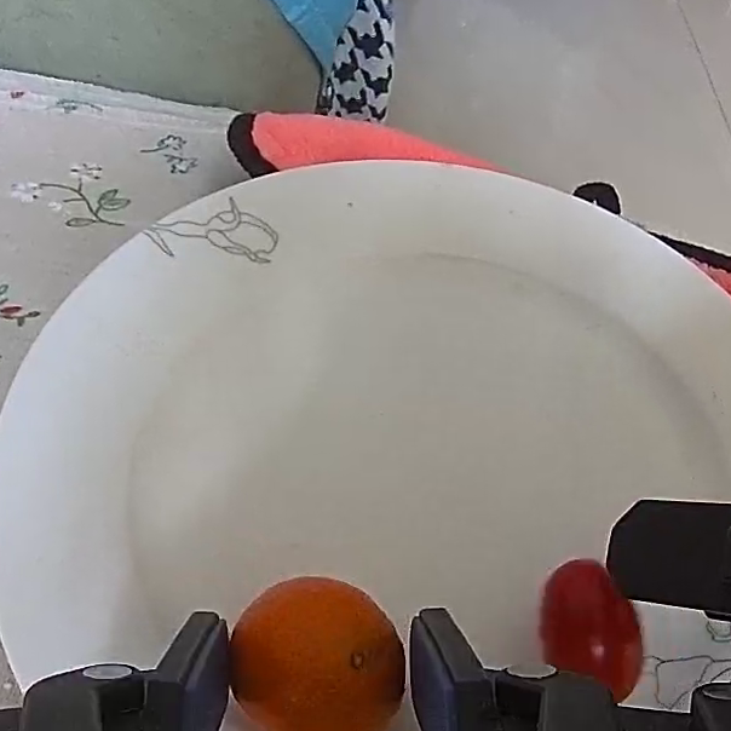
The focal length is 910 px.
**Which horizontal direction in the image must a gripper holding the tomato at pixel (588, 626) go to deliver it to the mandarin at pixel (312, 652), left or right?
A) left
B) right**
A

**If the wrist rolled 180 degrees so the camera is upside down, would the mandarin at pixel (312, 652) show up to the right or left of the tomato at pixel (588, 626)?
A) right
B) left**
A

